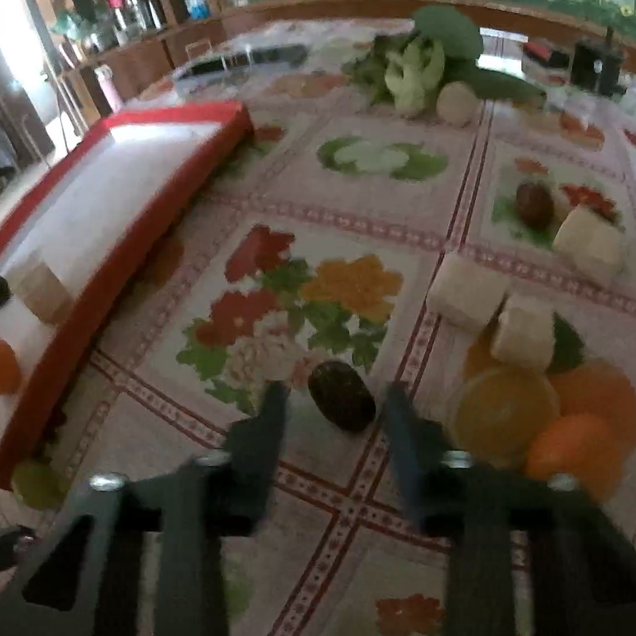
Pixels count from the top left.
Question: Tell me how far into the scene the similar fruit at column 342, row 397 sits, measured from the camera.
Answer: approximately 11.8 centimeters

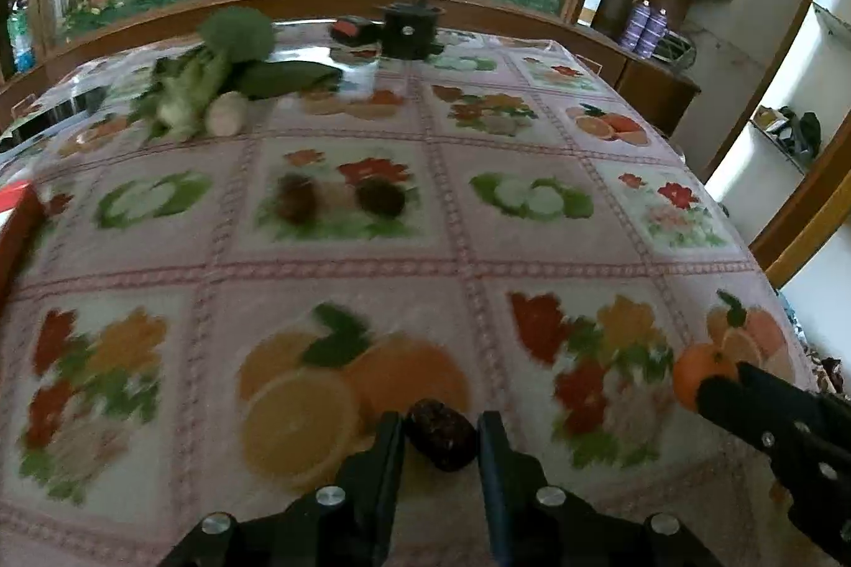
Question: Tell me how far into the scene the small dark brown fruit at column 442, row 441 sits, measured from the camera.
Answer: approximately 11.2 centimeters

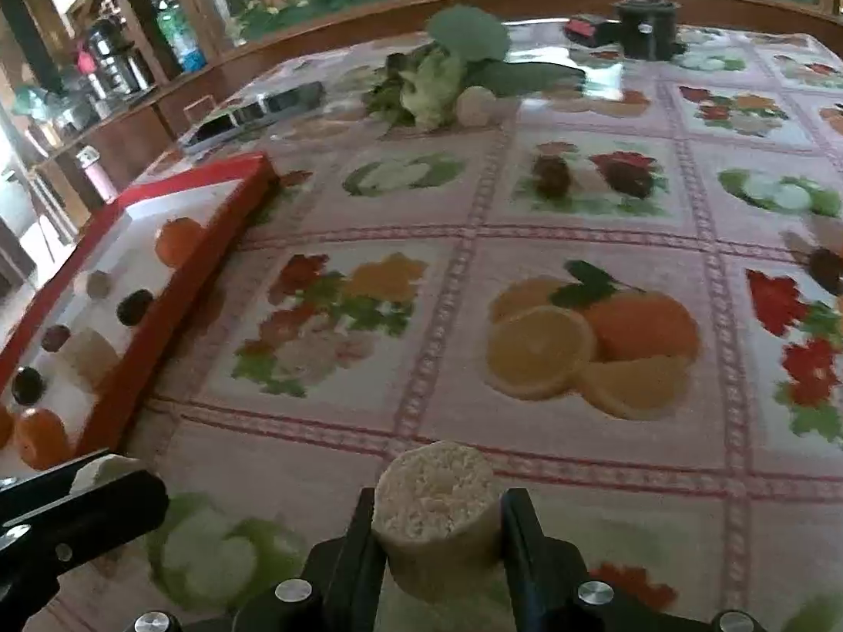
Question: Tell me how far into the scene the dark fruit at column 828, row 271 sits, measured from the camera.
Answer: approximately 16.1 centimeters

